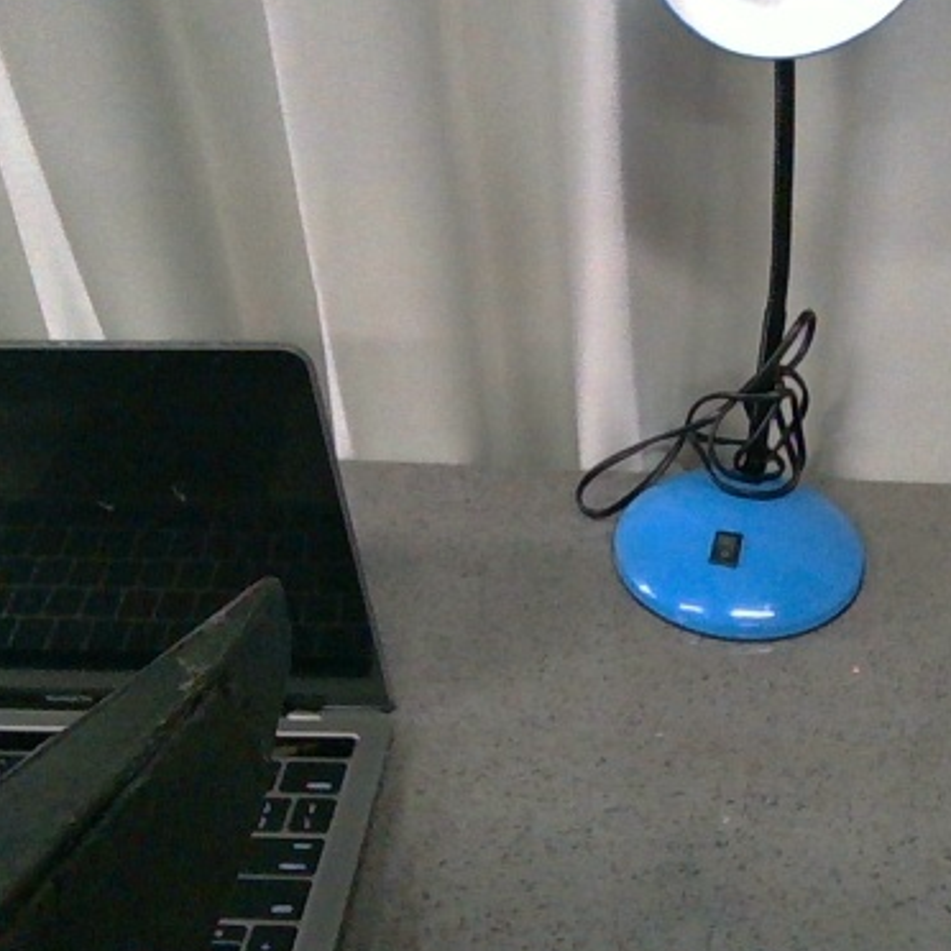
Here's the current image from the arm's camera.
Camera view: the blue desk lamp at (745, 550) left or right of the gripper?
right

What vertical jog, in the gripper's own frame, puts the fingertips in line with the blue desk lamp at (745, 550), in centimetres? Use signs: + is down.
27.2

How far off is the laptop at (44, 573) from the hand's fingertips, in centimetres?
40.3

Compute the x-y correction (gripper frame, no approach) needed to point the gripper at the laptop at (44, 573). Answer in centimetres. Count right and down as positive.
[-24.1, 20.9]

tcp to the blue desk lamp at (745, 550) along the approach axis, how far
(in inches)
13.3

